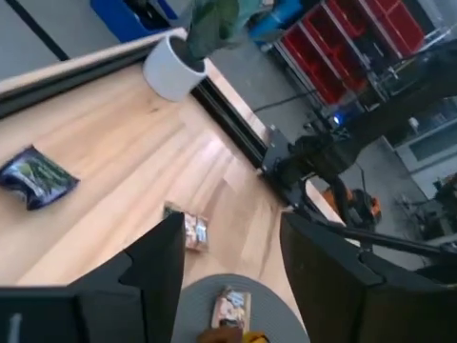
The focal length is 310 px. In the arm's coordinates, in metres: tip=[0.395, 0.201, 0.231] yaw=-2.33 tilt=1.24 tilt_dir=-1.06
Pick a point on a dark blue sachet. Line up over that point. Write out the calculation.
Dark blue sachet: at (32, 178)
Where the gripper would land: below the picture
Offset right in the picture ≈ -0.055 m
Offset up in the picture ≈ 0.146 m
Picture right, in the arm's axes = (cos(yaw), sin(yaw)) = (cos(-2.33), sin(-2.33)) = (-0.688, -0.725)
Picture up, in the arm's axes = (-sin(yaw), cos(yaw)) = (0.725, -0.688)
Move = offset right · picture right + offset up · picture up = -0.055 · (-0.688, -0.725) + 0.146 · (0.725, -0.688) = (0.144, -0.061) m
Goal = tip + move = (0.395, 0.201) + (0.144, -0.061) = (0.539, 0.140) m
Distance to move = √(0.144² + (-0.061)²) = 0.156 m
Lined up already (within 0.02 m)? 0.156 ≥ 0.02, so no
